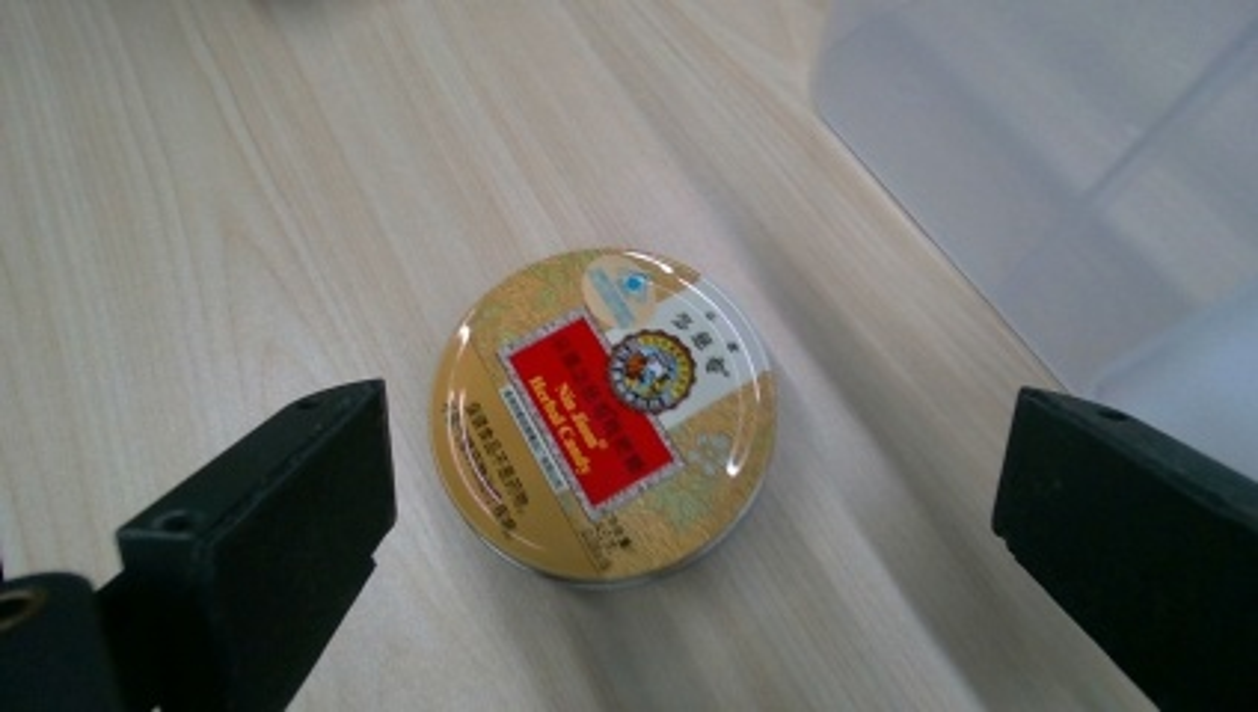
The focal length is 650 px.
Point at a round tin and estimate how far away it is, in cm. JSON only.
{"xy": [603, 401], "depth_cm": 13.0}
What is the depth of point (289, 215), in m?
0.179
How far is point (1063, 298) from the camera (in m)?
0.162
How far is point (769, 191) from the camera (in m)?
0.177
